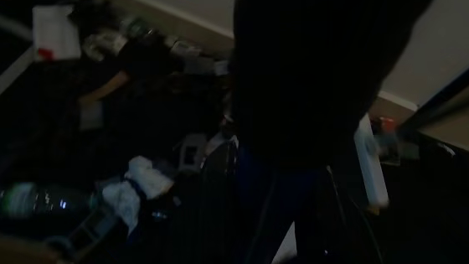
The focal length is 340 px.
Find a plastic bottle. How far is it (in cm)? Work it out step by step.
Location: (23, 200)
Edges: (33, 183), (33, 214)
Size in the image = 214 - 183 = 31 px
Physical size ≈ 5.0 cm
Distance = focal length · physical size / size in the image = 340 · 5.0 / 31 = 54.8 cm
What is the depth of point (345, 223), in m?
0.07
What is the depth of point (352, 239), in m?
0.07
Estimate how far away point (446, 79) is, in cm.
78.6
